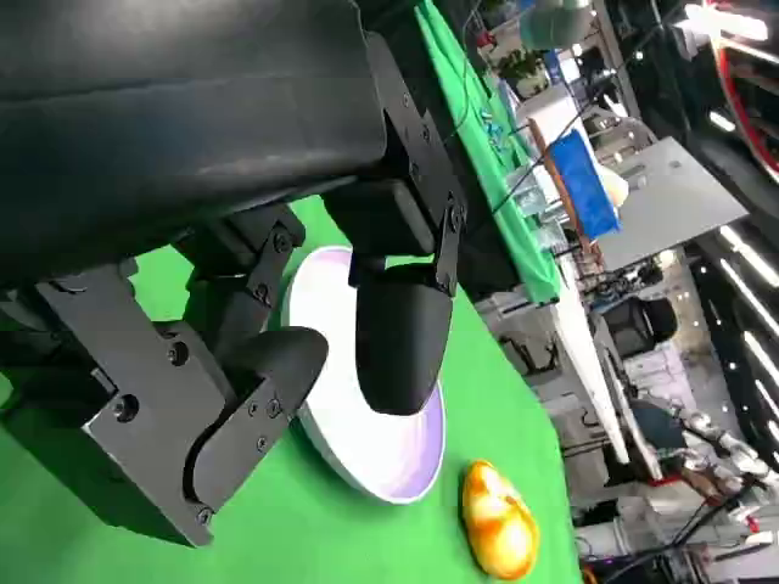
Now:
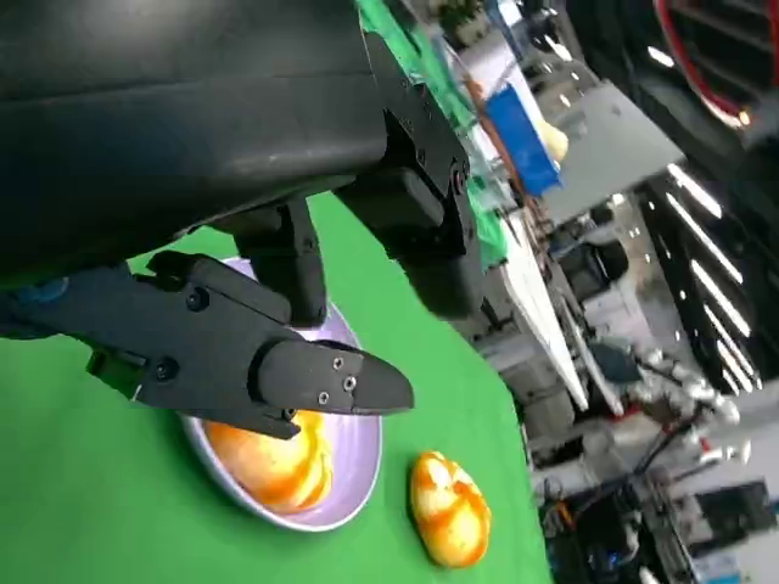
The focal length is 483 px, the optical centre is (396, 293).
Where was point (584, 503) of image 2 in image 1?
[614, 572]
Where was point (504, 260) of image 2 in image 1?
[555, 299]
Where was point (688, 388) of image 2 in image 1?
[737, 459]
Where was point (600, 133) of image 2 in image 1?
[659, 186]
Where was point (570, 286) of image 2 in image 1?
[613, 342]
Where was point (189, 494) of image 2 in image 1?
[283, 445]
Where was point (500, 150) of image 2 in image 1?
[561, 192]
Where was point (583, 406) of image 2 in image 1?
[625, 461]
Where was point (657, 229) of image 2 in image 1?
[709, 294]
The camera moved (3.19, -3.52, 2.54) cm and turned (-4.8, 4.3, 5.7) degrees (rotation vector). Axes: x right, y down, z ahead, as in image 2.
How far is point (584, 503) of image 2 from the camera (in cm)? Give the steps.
In image 1: (614, 572)
Lens distortion: small
Without the rotation = (614, 572) rotated by (4.8, -4.3, -5.7) degrees = (587, 494)
Disparity in y = 494 - 503 = -9 px, too small to triangulate
Depth ≈ 258.9 cm
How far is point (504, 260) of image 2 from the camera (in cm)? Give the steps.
In image 1: (555, 299)
Lens distortion: small
Without the rotation = (555, 299) rotated by (4.8, -4.3, -5.7) degrees = (514, 245)
Disparity in y = 245 - 260 = -15 px
Pixels from centre = 245 - 293 = -48 px
Depth = (focal length · move down - pixels from centre · move ahead) / disparity = (483 · (-3.52) - (-48) · 2.54) / (-15) = (-1700.16 - (-121.92)) / (-15) = -1578.24 / (-15) = 105.2 cm
